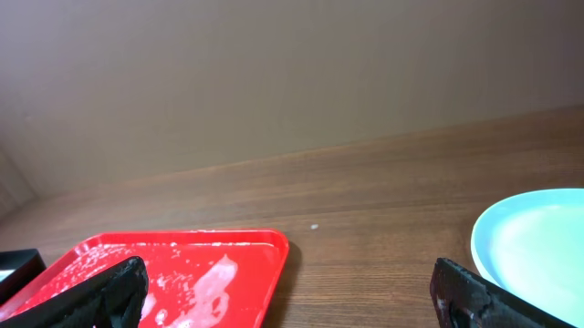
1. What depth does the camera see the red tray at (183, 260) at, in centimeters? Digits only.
41.2
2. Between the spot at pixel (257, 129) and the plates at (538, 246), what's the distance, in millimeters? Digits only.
494
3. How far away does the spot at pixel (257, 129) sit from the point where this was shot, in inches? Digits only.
25.1
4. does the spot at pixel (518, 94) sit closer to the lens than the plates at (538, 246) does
No.
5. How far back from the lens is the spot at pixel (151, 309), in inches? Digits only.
13.6
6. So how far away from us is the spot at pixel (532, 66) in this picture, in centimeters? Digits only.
49.1
